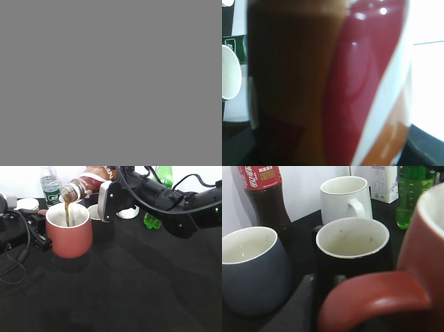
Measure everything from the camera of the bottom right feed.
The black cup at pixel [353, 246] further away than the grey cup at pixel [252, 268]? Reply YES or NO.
YES
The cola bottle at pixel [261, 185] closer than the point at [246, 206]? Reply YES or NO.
YES
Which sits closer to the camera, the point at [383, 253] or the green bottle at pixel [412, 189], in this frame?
the point at [383, 253]
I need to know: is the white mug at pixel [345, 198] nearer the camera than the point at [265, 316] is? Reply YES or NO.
NO
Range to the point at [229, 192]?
0.374 meters
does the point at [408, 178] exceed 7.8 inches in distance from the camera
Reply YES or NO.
YES
